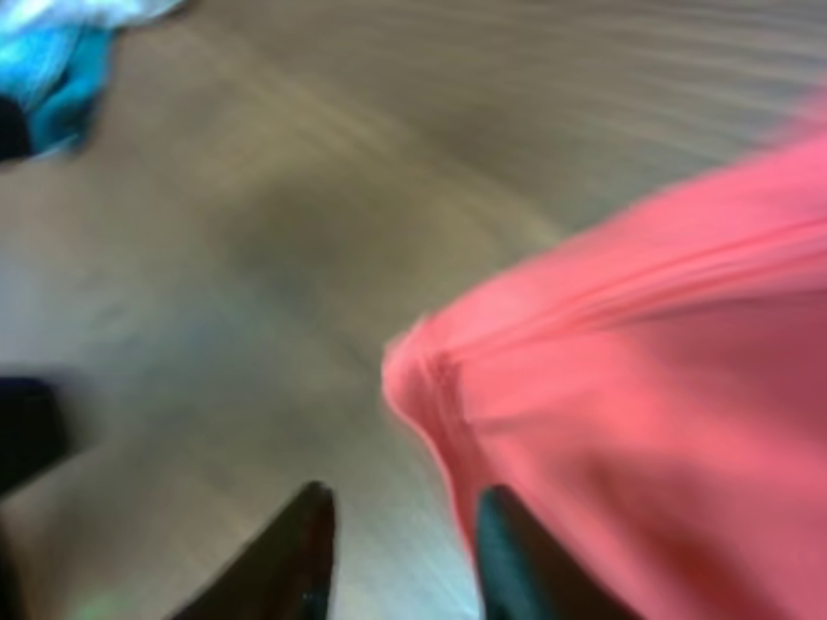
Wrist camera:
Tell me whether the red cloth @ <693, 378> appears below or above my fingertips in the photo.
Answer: above
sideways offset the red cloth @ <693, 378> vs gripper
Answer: right 0.07 m
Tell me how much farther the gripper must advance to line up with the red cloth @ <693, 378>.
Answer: 0.05 m
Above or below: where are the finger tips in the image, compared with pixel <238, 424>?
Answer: below
